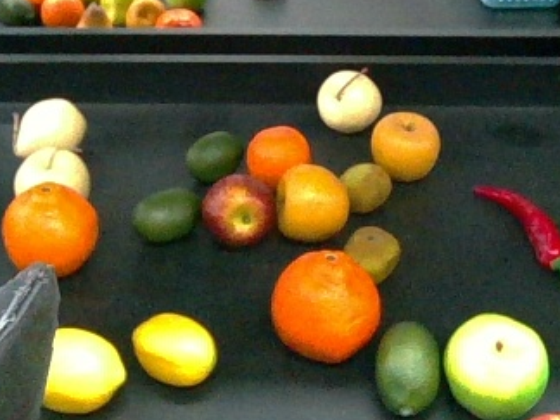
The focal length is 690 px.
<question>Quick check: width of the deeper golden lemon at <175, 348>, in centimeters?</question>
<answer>7.3 cm</answer>
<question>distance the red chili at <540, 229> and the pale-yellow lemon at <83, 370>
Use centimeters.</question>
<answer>48.1 cm</answer>
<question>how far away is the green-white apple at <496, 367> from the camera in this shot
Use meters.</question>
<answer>0.539 m</answer>
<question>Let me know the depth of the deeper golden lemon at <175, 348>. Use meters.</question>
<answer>0.584 m</answer>
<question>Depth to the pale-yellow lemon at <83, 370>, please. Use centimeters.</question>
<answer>55.7 cm</answer>
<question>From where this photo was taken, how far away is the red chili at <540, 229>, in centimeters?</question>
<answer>73.5 cm</answer>
